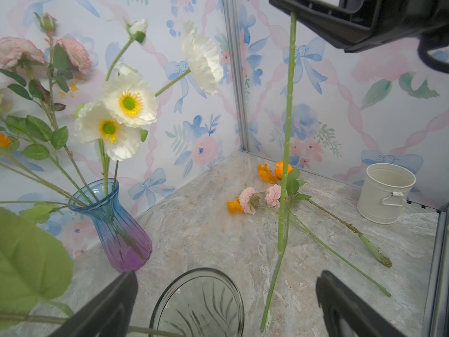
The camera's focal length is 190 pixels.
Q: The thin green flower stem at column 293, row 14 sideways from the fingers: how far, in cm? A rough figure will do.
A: Right by 6 cm.
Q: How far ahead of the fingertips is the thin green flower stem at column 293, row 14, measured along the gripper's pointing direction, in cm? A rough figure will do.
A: 13 cm.
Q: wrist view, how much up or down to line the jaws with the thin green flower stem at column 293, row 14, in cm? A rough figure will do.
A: Up by 13 cm.
